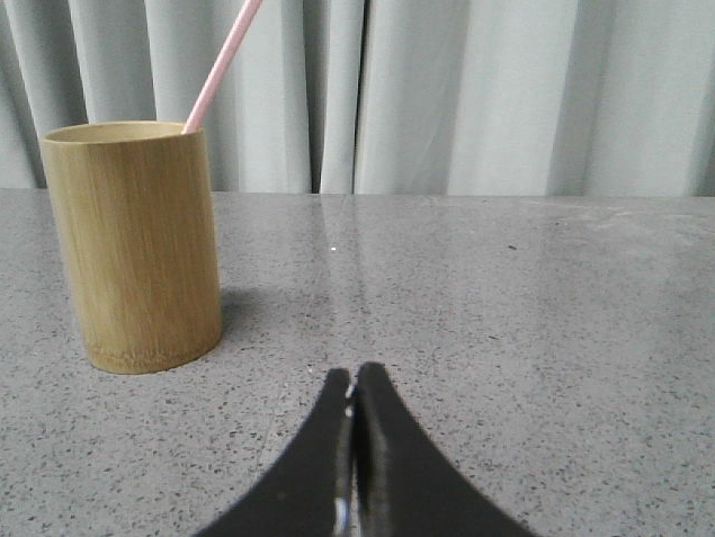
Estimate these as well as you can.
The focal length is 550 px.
closer one (pixel <617, 366>, pixel <474, 114>) ... Pixel <617, 366>.
lens-to-pixel <323, 435> distance ... 8.5 cm.
camera depth of the bamboo holder near <136, 244> ... 28.1 cm.
the chopstick near <223, 62> distance from viewpoint ... 30.1 cm.
viewer distance to pixel <369, 197> ... 66.6 cm.
pixel <206, 285> depth ... 31.6 cm.
the bamboo holder near <136, 244> to the chopstick near <223, 62> dist ... 10.9 cm.
dist pixel <323, 435> to pixel <617, 365> ... 27.8 cm.
